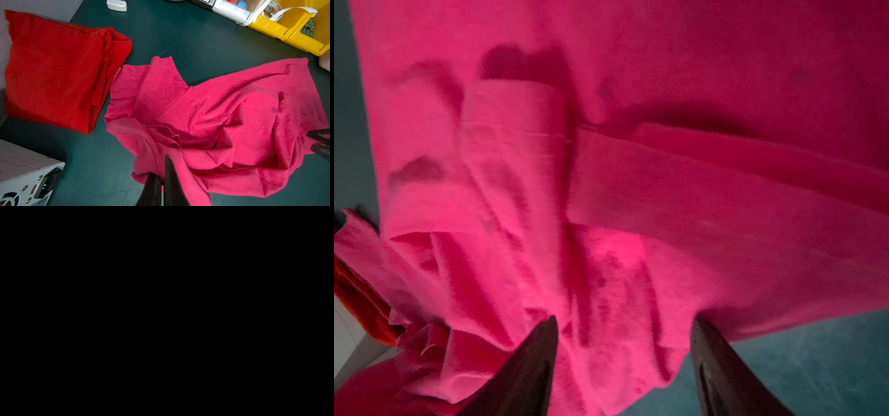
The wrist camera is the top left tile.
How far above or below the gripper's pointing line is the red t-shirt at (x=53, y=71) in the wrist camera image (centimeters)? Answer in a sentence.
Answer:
In the wrist camera image, the vertical offset of the red t-shirt at (x=53, y=71) from the gripper's pointing line is 3.2cm up.
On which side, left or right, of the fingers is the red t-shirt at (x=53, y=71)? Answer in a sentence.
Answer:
To line up with the red t-shirt at (x=53, y=71), the gripper must shift left.
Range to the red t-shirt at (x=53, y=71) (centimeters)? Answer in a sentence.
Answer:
From the lens, the red t-shirt at (x=53, y=71) is about 23.4cm away.
